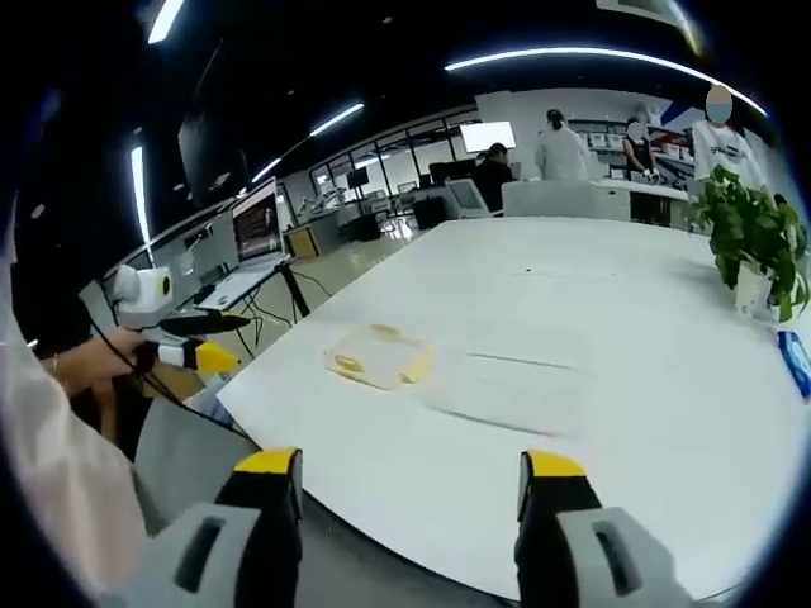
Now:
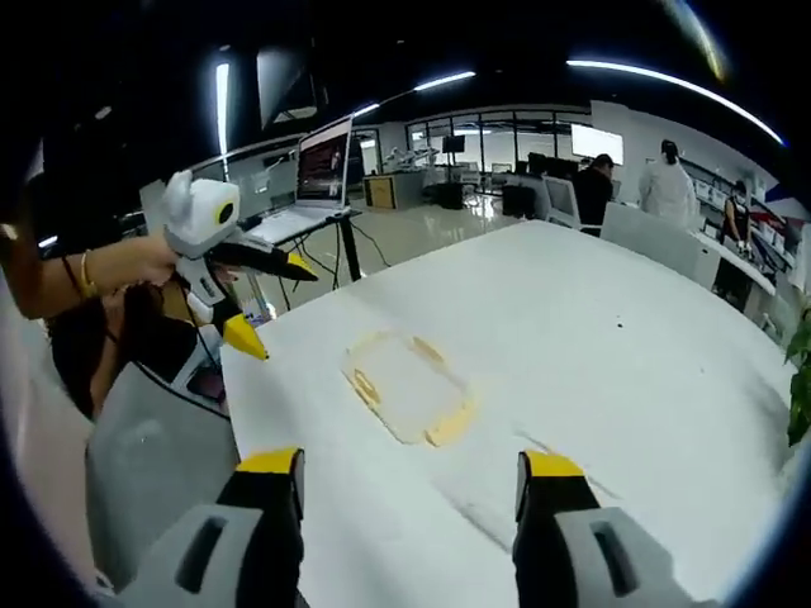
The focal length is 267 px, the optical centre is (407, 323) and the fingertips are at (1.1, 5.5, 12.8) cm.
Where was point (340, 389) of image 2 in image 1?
[327, 377]
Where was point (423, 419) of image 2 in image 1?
[398, 371]
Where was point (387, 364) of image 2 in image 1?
[359, 347]
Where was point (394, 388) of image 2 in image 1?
[369, 359]
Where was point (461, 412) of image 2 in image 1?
[424, 357]
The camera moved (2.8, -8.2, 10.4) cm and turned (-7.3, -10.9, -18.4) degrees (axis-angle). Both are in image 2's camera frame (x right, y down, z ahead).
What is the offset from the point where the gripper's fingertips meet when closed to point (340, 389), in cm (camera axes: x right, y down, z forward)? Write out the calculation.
Same point in image 1: (327, 377)
Lens distortion: small
Corrected for the turn = (327, 377) rotated by (7.3, 10.9, 18.4) degrees = (373, 323)
Shift in y = 323 - 389 = -66 px
Pixels from centre = 323 - 323 = 0 px
Depth = (focal length · move down - pixels from centre · move ahead) / shift = (267 · (-8.2) - 0 · 10.4) / (-66) = (-2189.4 - 0) / (-66) = -2189.4 / (-66) = 33.2 cm
Right of the camera ≈ -8.8 cm
Down from the camera ≈ 8.6 cm
From the fingertips = (right, down, depth) - fingertips = (-8.8, 8.6, 33.2) - (1.1, 5.5, 12.8) = (-9.9, 3.1, 20.4) cm
Between the fingers? no
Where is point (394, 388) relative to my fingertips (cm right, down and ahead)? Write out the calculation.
Same point in image 1: (369, 359)
Lens distortion: small
Corrected for the turn = (369, 359) rotated by (7.3, 10.9, 18.4) degrees = (416, 320)
Shift in y = 320 - 388 = -68 px
Pixels from centre = 320 - 323 = -3 px
Depth = (focal length · move down - pixels from centre · move ahead) / shift = (267 · (-8.2) - (-3) · 10.4) / (-68) = (-2189.4 - (-31.2)) / (-68) = -2158.2 / (-68) = 31.7 cm
Right of the camera ≈ -1.6 cm
Down from the camera ≈ 7.9 cm
From the fingertips = (right, down, depth) - fingertips = (-1.6, 7.9, 31.7) - (1.1, 5.5, 12.8) = (-2.7, 2.4, 18.9) cm
Between the fingers? no
